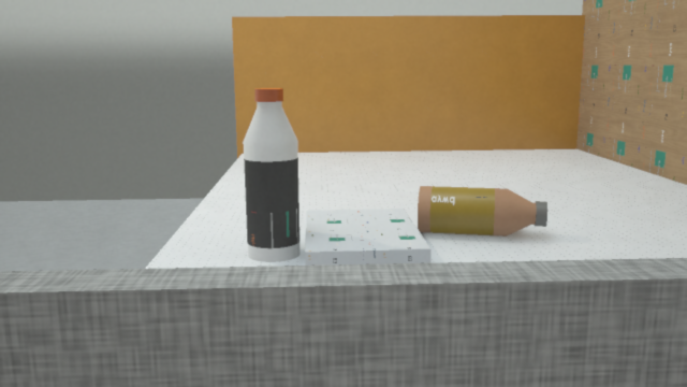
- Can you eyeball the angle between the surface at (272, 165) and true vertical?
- About 0 deg
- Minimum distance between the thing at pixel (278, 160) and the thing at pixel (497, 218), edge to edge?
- About 14.9 cm
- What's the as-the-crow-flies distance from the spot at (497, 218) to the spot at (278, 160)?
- About 26.9 cm
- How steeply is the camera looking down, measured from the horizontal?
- About 11 deg
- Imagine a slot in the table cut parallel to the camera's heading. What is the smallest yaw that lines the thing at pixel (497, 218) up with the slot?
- About 78 deg
